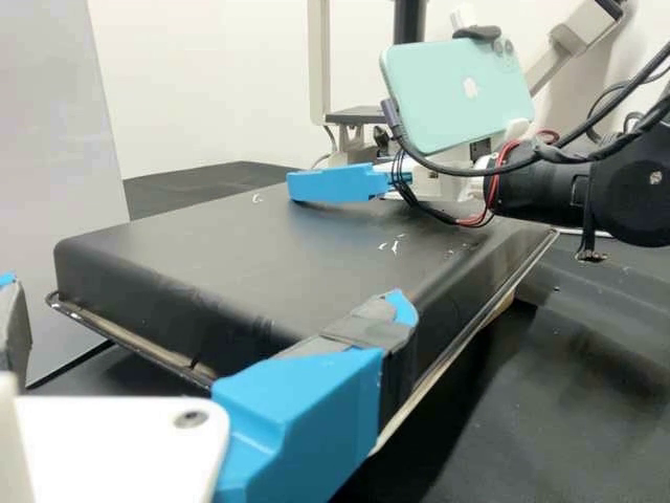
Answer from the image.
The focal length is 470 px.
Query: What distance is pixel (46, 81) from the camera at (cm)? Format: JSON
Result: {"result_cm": 30.9}
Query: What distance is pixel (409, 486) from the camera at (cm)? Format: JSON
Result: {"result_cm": 26.4}
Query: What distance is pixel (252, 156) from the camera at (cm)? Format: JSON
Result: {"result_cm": 108.1}
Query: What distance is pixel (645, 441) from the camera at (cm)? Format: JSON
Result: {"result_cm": 29.0}
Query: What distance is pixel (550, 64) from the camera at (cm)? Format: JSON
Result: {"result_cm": 53.0}
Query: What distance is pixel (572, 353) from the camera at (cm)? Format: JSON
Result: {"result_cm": 37.7}
